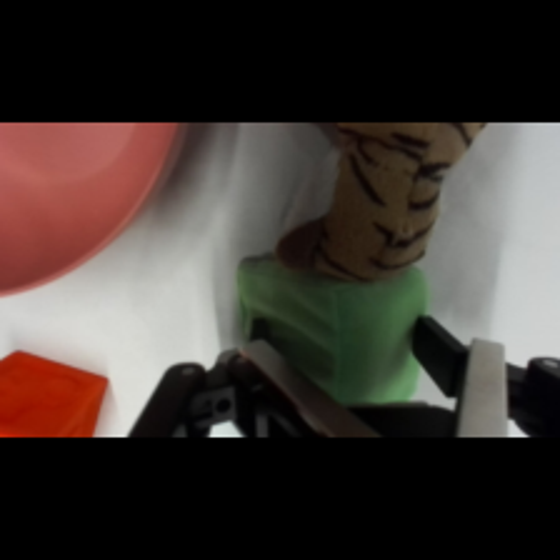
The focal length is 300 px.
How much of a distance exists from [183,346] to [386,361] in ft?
0.36

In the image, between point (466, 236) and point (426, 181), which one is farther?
point (466, 236)

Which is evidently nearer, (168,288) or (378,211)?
(378,211)

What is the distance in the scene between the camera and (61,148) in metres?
0.14

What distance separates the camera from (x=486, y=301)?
0.17m

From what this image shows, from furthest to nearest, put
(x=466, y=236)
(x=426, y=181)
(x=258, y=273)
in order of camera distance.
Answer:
(x=466, y=236) > (x=258, y=273) > (x=426, y=181)

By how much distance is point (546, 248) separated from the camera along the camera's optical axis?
6.31 inches

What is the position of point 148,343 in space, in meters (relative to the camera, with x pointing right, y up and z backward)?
(-0.075, -0.034, -0.173)

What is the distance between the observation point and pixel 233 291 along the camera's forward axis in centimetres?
16.5

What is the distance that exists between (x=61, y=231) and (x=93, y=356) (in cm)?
8.1

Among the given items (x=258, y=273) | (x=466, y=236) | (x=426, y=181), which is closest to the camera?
(x=426, y=181)

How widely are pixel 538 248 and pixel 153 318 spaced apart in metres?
0.21

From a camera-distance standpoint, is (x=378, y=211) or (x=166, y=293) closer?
(x=378, y=211)

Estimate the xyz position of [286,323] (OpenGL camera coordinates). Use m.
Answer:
(0.002, -0.017, -0.131)

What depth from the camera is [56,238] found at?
0.12 m

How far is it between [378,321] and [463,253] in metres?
0.07

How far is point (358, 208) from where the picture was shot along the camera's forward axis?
0.10 meters

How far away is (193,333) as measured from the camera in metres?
0.17

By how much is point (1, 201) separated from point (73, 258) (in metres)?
0.08

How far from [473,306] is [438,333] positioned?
6.1 centimetres

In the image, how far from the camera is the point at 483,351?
10.5cm

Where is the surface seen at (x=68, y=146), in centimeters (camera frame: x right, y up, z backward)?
(-10.0, 6.5, -14.2)

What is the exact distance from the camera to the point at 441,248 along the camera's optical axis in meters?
0.16
